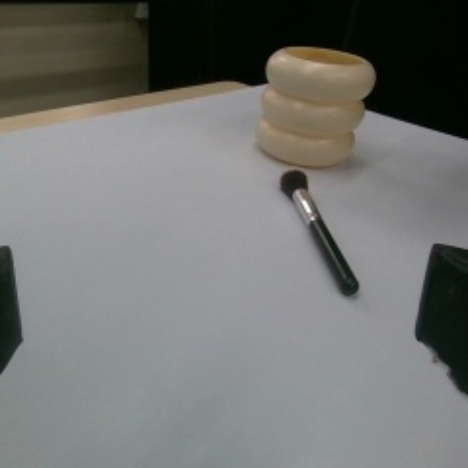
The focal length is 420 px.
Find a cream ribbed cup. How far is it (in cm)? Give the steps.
Pixel: (320, 78)
Edges: (261, 99), (364, 114)
Size in pixels = √((364 - 261)² + (114 - 99)²) = 104 px
Physical size ≈ 9.9 cm
Distance from the camera = focal length · physical size / size in pixels = 420 · 9.9 / 104 = 40.0 cm
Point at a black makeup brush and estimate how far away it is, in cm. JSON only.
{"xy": [293, 180], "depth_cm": 36.6}
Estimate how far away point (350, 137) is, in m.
0.421
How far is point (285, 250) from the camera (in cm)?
30.1
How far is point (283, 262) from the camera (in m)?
0.289
